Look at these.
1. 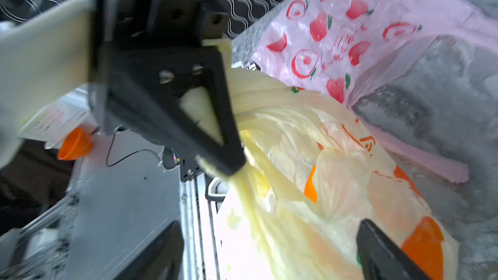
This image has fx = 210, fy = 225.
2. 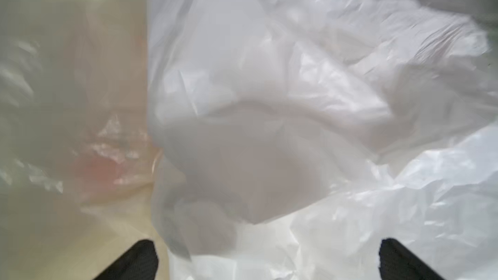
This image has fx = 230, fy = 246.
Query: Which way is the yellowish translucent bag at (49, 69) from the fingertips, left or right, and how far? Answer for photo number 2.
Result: Left by 17.6 centimeters.
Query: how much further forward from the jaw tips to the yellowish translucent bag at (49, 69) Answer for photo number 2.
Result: 12.2 centimeters.
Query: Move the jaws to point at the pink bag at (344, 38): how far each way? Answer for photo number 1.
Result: Right by 14.3 centimeters, then up by 2.8 centimeters.
